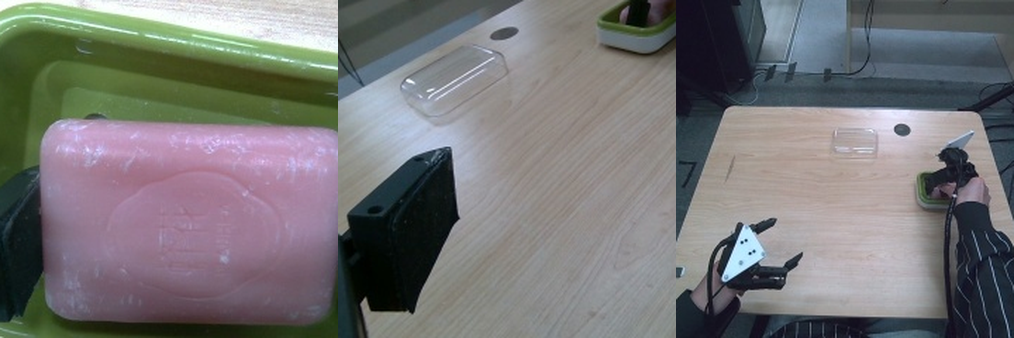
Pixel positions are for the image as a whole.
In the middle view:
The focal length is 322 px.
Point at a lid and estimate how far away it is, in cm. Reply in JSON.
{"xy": [454, 77], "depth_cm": 43.3}
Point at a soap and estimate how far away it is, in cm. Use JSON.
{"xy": [656, 5], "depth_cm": 40.2}
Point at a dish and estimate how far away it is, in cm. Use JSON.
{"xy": [650, 28], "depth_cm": 38.0}
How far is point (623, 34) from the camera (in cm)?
40.1
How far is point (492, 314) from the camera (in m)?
0.215
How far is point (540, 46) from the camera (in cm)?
49.3
